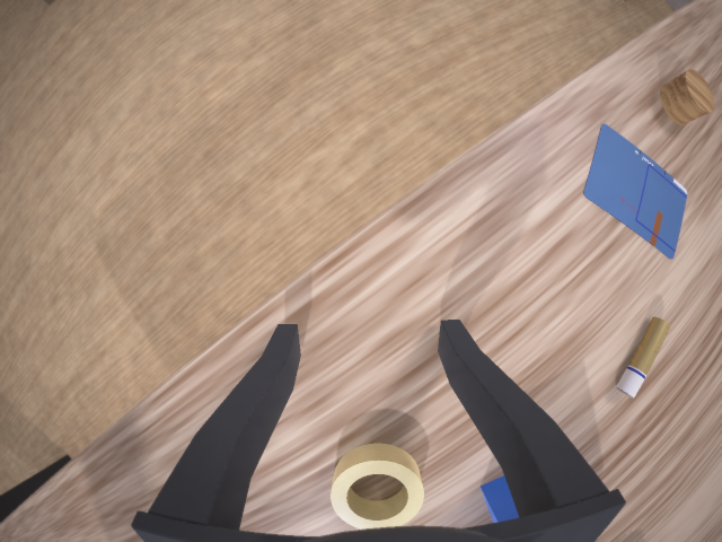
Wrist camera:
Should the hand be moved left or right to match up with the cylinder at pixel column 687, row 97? I'd say right.
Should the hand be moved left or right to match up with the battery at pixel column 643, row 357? I'd say right.
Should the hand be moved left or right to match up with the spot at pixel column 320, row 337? I'd say left.
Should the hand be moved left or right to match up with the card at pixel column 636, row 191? I'd say right.
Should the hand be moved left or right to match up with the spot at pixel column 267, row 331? I'd say left.
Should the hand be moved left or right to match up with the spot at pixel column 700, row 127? I'd say right.
